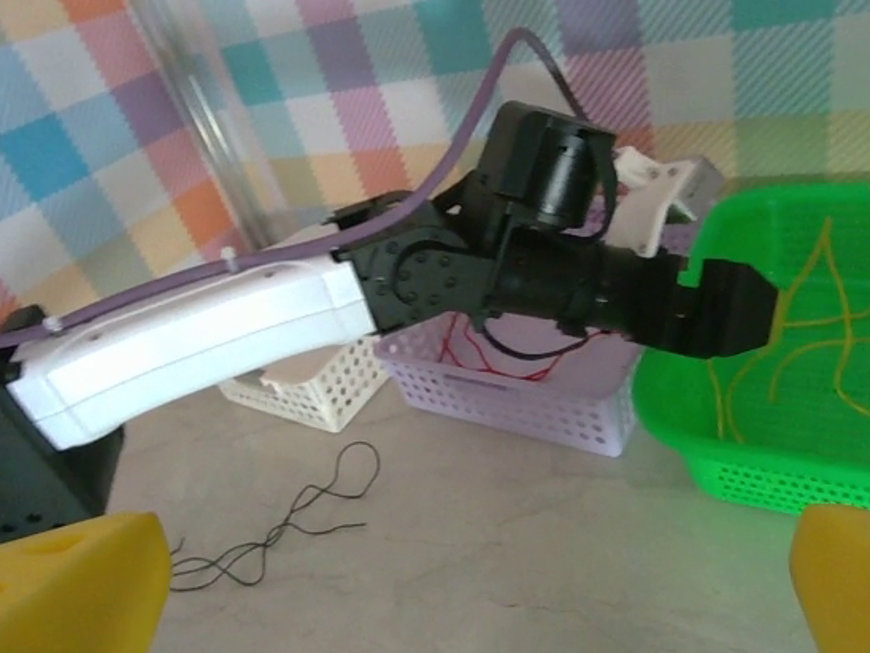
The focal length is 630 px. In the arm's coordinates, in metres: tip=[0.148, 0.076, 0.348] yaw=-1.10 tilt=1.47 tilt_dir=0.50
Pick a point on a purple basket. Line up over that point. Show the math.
Purple basket: pixel (578, 407)
Going straight down, the gripper lands: below the image
Error right in the image ~ 0.020 m
Error up in the image ~ 0.325 m
Image right, in the arm's axes = (cos(yaw), sin(yaw)) = (cos(-1.10), sin(-1.10)) = (0.454, -0.891)
Image up, in the arm's axes = (-sin(yaw), cos(yaw)) = (0.891, 0.454)
Move = error right * image right + error up * image up = 0.020 * (0.454, -0.891) + 0.325 * (0.891, 0.454) = (0.299, 0.130) m
Target = tip + move = (0.148, 0.076) + (0.299, 0.130) = (0.447, 0.206) m
Length of the move = sqrt(0.299**2 + 0.130**2) = 0.326 m
Lined up already (within 0.02 m)? 0.326 >= 0.02, so no
